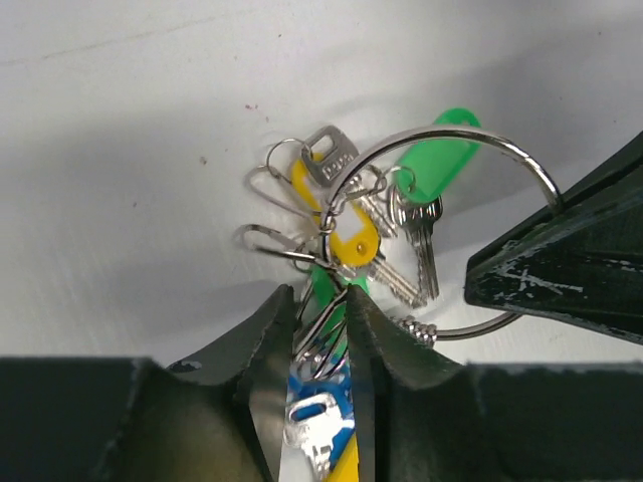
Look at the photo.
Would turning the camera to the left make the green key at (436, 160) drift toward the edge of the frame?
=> yes
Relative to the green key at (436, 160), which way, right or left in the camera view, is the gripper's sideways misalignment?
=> left
